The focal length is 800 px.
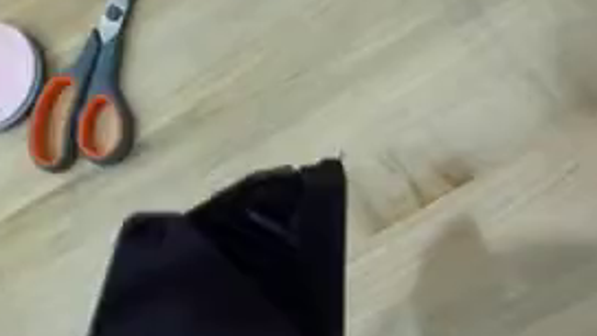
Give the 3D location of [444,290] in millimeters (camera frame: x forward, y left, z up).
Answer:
(480, -88, -73)

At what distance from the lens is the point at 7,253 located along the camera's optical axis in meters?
0.58

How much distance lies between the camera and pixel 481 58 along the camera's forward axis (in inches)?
19.53

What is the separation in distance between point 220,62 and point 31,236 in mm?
180

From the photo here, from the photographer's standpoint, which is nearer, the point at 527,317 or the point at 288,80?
the point at 527,317

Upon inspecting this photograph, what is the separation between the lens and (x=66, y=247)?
22.21 inches

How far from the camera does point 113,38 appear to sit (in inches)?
22.51

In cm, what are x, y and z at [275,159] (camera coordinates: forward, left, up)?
(52.9, 1.5, 0.6)

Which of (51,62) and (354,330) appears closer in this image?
(354,330)

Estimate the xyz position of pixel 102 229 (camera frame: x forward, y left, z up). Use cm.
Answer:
(55.8, 13.3, -4.1)

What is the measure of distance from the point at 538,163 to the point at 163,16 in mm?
281

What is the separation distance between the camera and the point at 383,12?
1.712 feet

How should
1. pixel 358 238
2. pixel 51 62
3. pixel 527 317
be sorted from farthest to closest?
pixel 51 62
pixel 358 238
pixel 527 317

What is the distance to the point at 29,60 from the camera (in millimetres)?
583

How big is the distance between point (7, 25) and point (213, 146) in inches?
7.29

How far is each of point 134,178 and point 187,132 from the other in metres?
0.05

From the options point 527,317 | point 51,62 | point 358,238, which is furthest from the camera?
point 51,62

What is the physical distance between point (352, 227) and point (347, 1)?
15.2cm

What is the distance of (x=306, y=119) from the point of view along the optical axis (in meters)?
0.53

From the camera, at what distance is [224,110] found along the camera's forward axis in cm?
54.5

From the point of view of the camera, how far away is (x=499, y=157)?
1.584ft

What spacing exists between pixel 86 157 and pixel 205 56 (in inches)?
4.20

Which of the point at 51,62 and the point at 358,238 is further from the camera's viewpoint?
the point at 51,62
